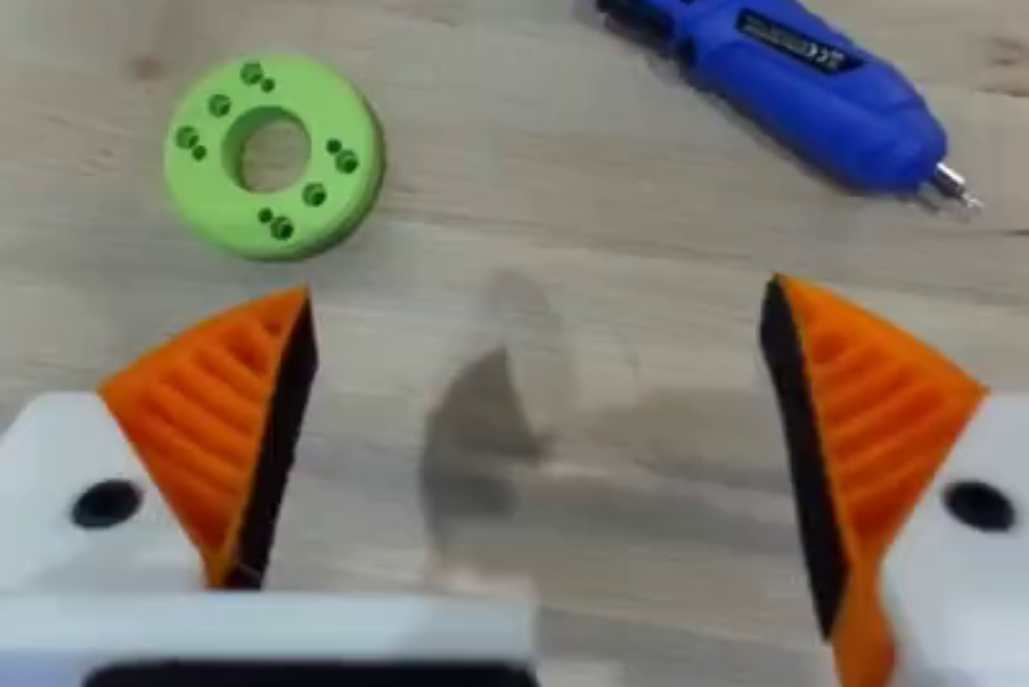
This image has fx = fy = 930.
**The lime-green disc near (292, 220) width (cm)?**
9.1 cm

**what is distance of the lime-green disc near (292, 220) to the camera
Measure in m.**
0.384 m

